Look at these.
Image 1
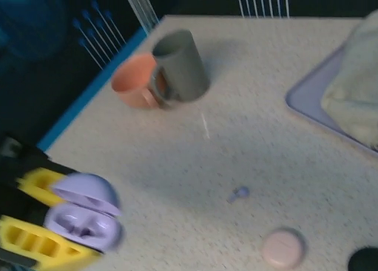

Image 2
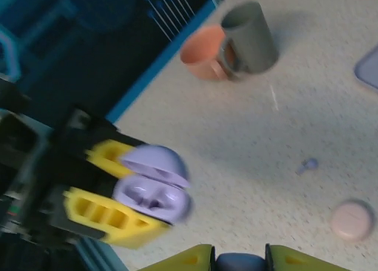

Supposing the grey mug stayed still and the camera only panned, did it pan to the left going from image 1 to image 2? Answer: yes
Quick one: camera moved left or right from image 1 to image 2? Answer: left
